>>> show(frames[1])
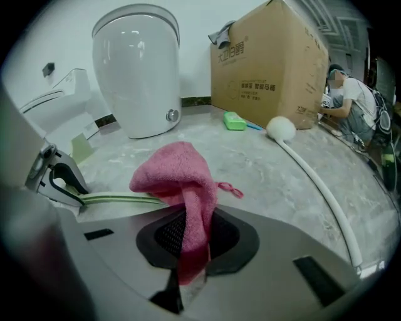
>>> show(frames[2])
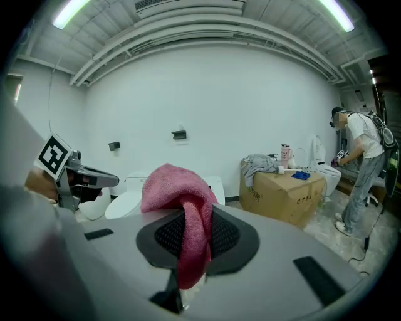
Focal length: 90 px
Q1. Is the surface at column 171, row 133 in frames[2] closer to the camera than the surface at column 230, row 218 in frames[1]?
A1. Nope

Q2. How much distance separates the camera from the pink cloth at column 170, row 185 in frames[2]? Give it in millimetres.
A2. About 86 millimeters

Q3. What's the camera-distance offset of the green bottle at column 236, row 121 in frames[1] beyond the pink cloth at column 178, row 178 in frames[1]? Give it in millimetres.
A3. About 260 millimeters

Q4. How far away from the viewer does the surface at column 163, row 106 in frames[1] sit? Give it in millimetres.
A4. About 313 millimeters

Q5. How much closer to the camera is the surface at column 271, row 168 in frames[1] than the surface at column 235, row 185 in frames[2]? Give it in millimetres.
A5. 1107 millimeters

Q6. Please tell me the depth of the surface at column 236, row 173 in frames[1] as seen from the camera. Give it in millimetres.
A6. About 192 millimeters

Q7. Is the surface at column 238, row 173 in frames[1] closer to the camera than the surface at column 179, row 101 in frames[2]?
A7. Yep

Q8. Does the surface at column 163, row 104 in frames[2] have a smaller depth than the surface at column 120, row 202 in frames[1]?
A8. Nope

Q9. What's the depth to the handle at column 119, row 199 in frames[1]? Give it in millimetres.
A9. About 144 millimeters

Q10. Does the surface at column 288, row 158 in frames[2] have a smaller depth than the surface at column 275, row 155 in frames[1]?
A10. Nope

